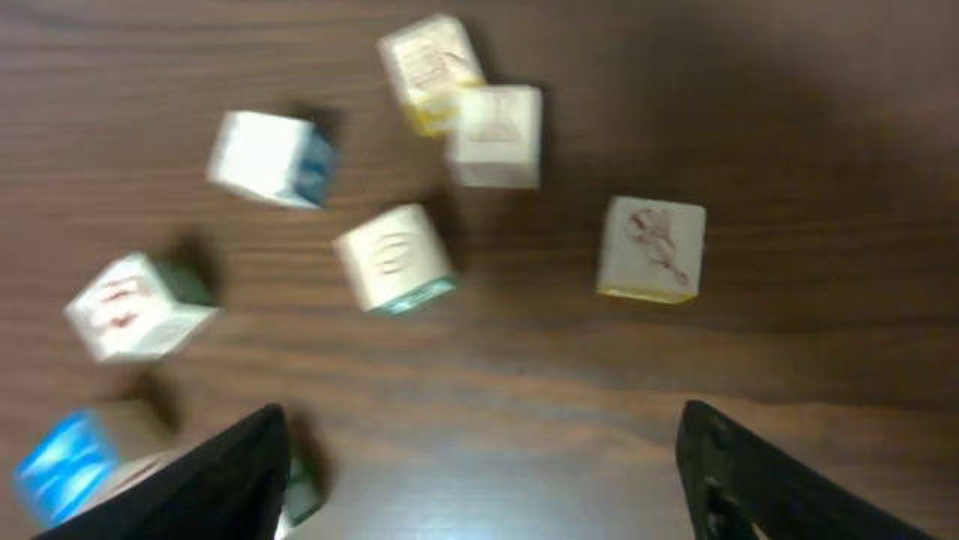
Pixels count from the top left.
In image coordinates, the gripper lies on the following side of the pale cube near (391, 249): right.
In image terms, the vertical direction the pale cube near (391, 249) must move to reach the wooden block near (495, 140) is up.
